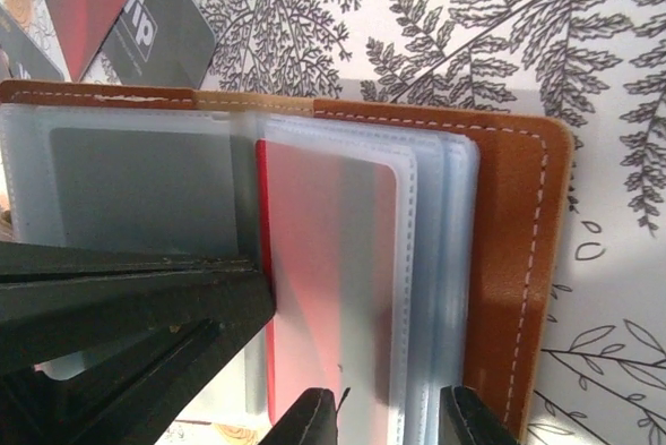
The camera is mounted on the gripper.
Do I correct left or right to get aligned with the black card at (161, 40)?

left

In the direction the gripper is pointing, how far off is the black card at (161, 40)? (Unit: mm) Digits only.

93

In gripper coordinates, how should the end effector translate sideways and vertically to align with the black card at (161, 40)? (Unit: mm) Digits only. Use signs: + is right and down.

-76, -63

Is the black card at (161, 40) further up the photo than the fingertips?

yes

